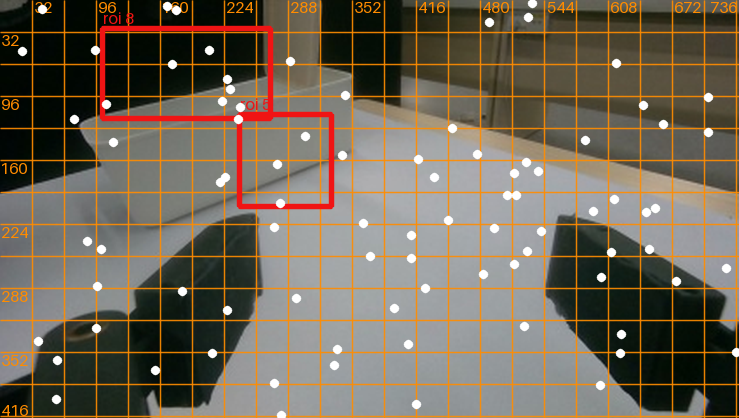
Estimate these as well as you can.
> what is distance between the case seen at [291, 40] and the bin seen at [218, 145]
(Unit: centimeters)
14.4
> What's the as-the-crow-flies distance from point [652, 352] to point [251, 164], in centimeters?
38.5
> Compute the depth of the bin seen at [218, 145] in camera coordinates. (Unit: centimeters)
37.2
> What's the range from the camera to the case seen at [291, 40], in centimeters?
41.5
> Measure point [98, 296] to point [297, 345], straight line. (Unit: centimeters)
17.3
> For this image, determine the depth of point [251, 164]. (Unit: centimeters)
40.3
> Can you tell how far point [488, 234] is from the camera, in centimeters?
32.7
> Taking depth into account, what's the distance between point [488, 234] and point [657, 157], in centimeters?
192.2
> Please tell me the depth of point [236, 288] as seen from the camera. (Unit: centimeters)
8.0
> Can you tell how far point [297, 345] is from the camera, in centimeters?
24.3
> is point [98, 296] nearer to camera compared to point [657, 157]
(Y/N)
Y
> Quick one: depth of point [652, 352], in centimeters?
6.9
